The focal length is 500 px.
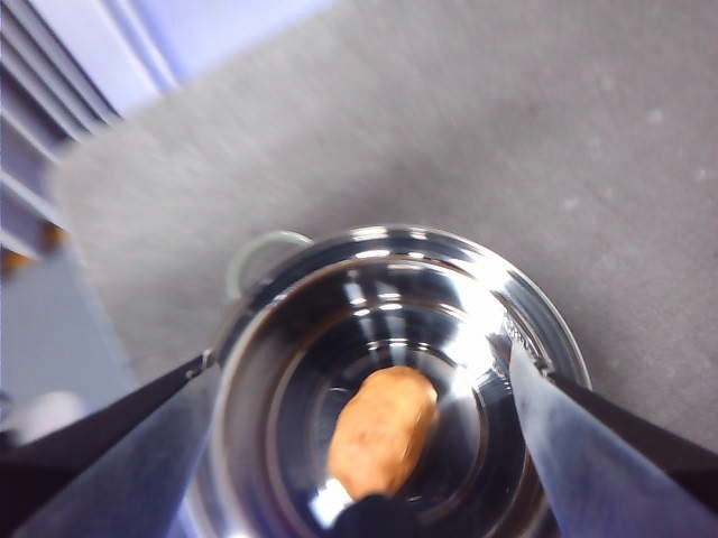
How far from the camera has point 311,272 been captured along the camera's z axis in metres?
0.337

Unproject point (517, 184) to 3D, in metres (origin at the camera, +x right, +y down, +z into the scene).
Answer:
(0.152, -0.085, 0.515)

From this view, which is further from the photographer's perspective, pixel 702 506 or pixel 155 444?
pixel 155 444

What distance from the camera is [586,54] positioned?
583 millimetres

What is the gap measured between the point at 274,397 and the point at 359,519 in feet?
0.591

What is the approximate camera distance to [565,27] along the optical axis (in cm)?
60.8

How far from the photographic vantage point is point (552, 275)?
464mm

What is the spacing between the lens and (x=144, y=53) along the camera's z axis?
3.123 ft

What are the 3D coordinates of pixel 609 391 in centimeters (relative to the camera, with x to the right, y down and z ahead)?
(19.5, 10.0, 41.0)

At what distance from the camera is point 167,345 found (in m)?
0.492

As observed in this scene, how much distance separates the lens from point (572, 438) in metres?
0.096

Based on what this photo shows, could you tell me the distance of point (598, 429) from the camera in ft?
0.302

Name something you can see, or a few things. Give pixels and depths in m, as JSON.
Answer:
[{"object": "potato", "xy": [381, 432], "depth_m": 0.312}]

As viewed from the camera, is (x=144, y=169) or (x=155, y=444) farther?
(x=144, y=169)

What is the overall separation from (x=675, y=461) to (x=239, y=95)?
2.133 ft

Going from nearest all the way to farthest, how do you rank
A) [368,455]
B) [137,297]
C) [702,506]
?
[702,506] < [368,455] < [137,297]

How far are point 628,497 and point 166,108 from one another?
2.269 ft

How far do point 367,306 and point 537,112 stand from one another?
32.5 cm
